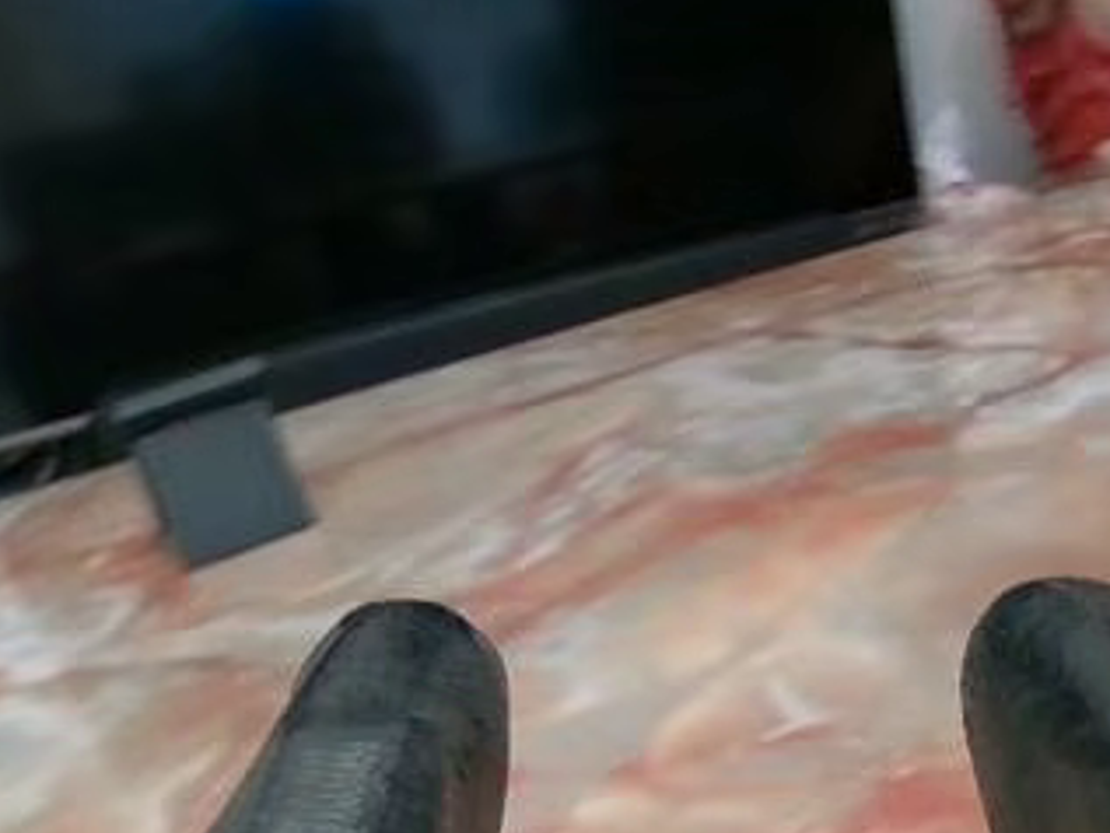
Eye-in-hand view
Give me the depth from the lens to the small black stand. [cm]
65.0 centimeters
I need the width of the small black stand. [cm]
6.1 centimeters
